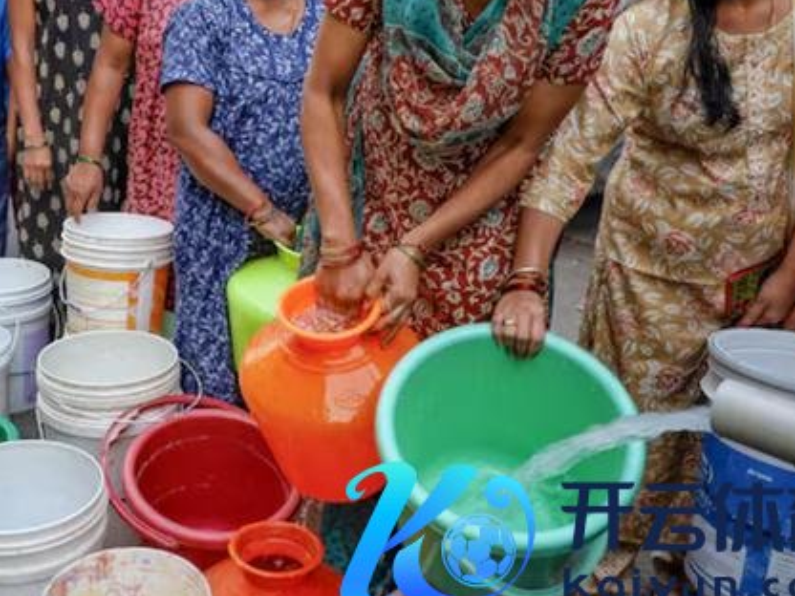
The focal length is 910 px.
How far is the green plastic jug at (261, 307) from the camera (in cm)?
228.9
